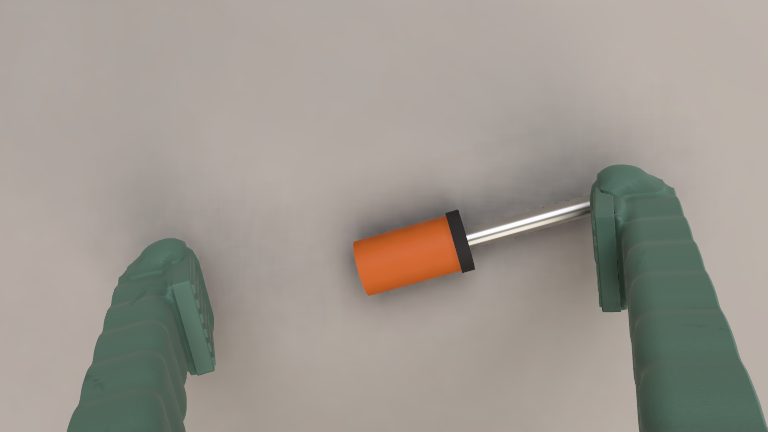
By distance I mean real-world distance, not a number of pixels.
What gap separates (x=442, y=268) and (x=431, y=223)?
0.057 ft

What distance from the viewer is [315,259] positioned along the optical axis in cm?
25.6

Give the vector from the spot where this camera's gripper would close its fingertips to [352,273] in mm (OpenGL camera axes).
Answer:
(-17, -10, -24)

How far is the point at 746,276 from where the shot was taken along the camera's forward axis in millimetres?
256

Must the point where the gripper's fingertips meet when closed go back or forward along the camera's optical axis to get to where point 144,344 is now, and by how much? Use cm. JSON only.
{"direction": "back", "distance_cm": 7.3}

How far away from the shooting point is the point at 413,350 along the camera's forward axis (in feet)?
0.876

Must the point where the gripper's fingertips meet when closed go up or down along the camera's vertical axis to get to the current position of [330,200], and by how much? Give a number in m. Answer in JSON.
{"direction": "up", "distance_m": 0.020}

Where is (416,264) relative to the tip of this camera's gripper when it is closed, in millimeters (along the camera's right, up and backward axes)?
(8, -4, 1)

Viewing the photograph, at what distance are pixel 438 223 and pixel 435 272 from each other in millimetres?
18

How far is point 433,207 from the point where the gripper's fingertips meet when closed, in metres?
0.028

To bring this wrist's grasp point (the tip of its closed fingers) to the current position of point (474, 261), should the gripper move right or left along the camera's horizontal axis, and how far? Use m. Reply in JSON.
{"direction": "right", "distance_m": 0.032}

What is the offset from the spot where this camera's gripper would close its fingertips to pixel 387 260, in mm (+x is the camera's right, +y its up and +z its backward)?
(-3, -3, 1)

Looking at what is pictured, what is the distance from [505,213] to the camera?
0.819 ft

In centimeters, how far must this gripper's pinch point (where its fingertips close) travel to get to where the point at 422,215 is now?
2.4

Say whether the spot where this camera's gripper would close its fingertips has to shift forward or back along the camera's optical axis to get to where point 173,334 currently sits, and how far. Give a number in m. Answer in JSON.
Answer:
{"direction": "back", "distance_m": 0.048}

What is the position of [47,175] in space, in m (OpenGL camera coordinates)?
(-0.132, 0.016, -0.247)

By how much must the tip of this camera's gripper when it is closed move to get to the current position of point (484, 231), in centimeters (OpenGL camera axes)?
(3.3, 0.8, -0.3)

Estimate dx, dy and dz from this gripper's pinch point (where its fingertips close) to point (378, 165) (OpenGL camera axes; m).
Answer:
(-0.007, 0.034, -0.011)

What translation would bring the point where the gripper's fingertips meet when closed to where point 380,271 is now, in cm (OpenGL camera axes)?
(-0.6, -0.7, 0.0)

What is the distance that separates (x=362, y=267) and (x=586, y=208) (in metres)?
0.086
